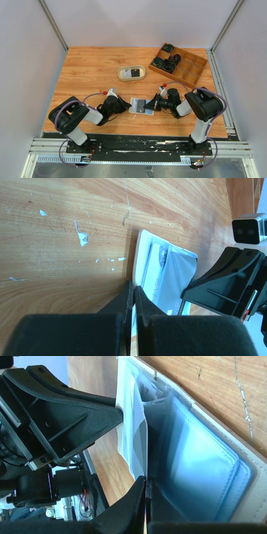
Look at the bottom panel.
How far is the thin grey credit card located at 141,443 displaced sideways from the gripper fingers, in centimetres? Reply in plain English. Estimate: 0.4 centimetres left.
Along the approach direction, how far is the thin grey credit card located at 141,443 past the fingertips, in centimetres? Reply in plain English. Close to 2.2 centimetres.
